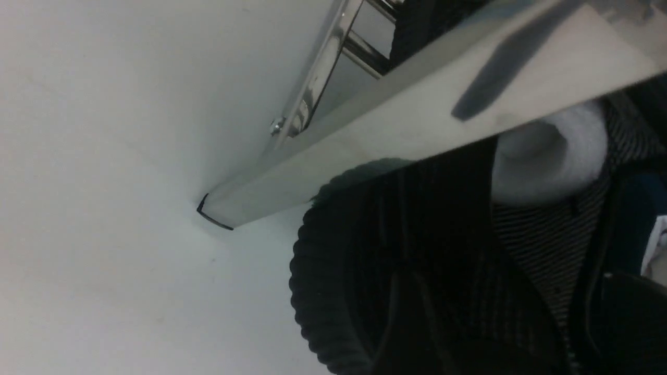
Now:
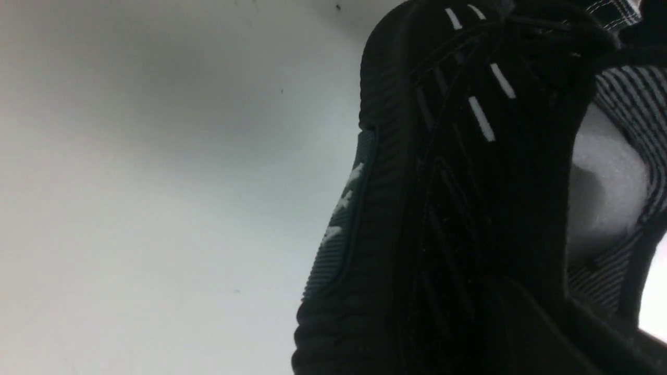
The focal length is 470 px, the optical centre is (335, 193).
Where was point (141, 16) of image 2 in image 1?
out of view
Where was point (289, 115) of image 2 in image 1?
out of view
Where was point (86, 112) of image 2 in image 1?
out of view
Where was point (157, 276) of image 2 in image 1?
out of view
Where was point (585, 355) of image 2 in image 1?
on the gripper
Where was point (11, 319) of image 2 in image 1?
out of view
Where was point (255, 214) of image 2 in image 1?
out of view
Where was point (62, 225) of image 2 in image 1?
out of view
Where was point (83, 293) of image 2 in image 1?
out of view
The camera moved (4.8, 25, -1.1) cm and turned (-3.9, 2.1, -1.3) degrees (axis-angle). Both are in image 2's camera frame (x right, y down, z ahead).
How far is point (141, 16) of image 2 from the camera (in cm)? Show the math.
Match in image 1: out of view, so can't triangulate
Depth ≈ 27.1 cm
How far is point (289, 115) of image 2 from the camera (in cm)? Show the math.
Match in image 1: out of view, so can't triangulate
Depth ≈ 31.9 cm
